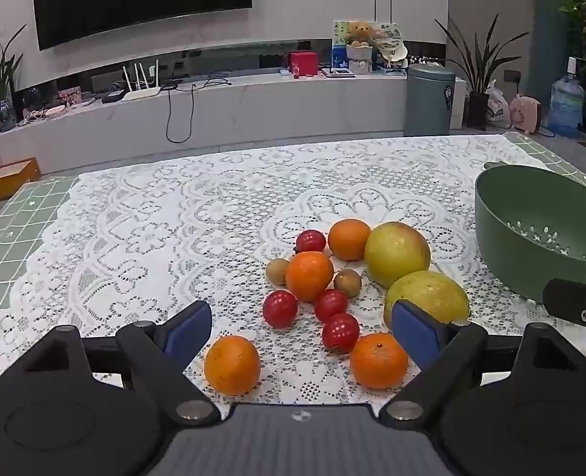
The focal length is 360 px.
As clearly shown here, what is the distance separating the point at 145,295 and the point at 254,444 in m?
0.331

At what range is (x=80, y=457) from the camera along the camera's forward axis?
4.4cm

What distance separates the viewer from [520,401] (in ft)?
0.183

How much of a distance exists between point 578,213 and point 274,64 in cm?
187.3

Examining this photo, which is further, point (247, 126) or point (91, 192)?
point (247, 126)

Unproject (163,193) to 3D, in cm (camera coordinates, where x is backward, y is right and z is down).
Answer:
(-53.3, -20.2, -6.9)

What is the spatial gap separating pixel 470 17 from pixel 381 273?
227.1cm

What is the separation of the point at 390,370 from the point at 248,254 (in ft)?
0.702

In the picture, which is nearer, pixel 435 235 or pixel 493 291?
pixel 493 291

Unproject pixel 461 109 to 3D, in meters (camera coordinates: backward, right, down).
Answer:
(-1.874, 1.008, -0.758)

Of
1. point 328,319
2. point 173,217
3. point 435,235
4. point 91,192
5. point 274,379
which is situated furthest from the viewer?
point 91,192

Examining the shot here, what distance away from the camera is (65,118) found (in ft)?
5.057

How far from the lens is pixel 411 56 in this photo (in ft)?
6.247

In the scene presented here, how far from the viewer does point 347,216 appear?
453mm

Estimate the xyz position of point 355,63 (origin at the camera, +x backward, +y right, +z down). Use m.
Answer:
(-1.796, 0.346, -0.964)

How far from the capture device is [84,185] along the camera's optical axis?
575 mm

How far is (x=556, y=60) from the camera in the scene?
75.80 inches

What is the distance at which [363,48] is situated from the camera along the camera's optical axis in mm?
1733

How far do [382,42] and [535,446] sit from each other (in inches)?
83.95

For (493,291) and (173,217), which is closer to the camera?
(493,291)

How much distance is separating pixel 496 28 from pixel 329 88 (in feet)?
4.321

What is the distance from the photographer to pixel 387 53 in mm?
1803

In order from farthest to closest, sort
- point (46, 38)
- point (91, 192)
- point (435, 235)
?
point (46, 38) → point (91, 192) → point (435, 235)
